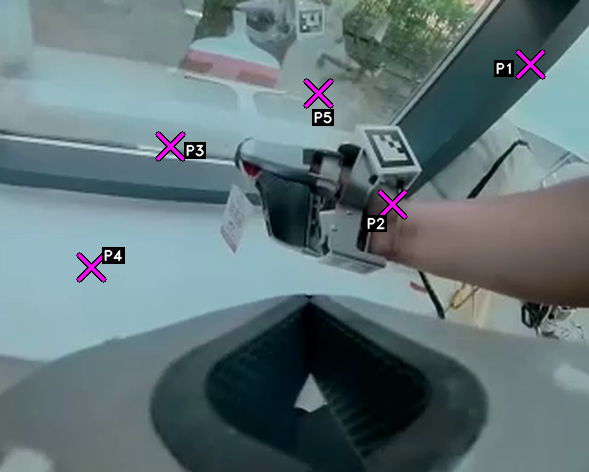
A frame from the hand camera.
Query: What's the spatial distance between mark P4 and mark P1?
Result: The distance from mark P4 to mark P1 is 31.2 inches.
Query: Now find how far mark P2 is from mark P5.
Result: Between mark P5 and mark P2, the distance is 12.7 inches.
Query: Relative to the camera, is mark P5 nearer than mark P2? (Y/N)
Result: N
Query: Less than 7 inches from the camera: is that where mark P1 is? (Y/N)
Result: N
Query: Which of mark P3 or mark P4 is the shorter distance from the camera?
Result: Of mark P3 and mark P4, the shallower in depth is mark P4.
